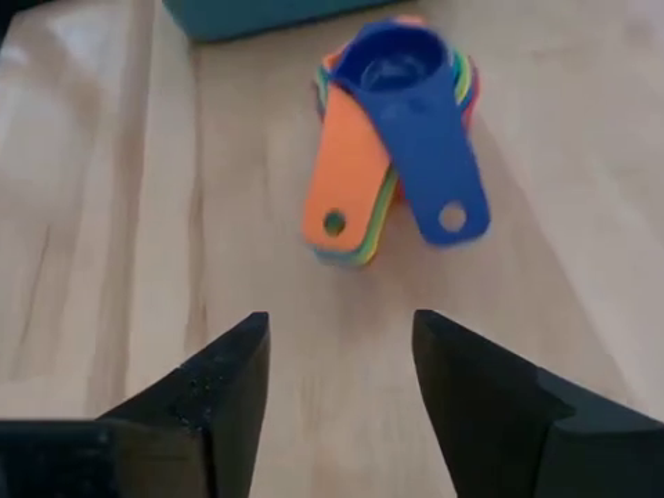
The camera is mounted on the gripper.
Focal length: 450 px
Q1. Point (275, 414) is how far from the camera?
A1. 8.3 inches

Q2. Point (617, 350) is how far from the camera?
A2. 8.0 inches

Q3. Point (305, 464) is how far from the camera?
A3. 7.8 inches

Q4. Point (397, 343) is how far from the camera?
A4. 8.7 inches

Q5. Point (285, 320) is how far from the camera?
A5. 9.3 inches

Q6. Point (69, 98) is how far from the camera?
A6. 15.0 inches

Q7. Depth of point (269, 188) from the viewer?
A7. 11.3 inches

